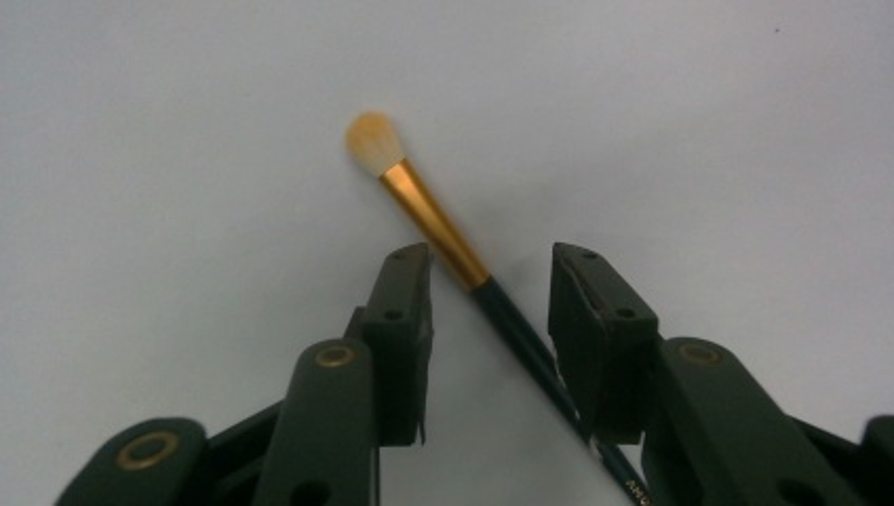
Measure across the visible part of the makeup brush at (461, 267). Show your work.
True size ~ 10.6 cm
Edge pixels: (356, 118), (584, 442)
Apparent size = sqrt((584 - 356)**2 + (442 - 118)**2) = 396 px
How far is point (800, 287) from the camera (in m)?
0.13
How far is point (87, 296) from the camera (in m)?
0.11
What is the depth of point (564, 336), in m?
0.09
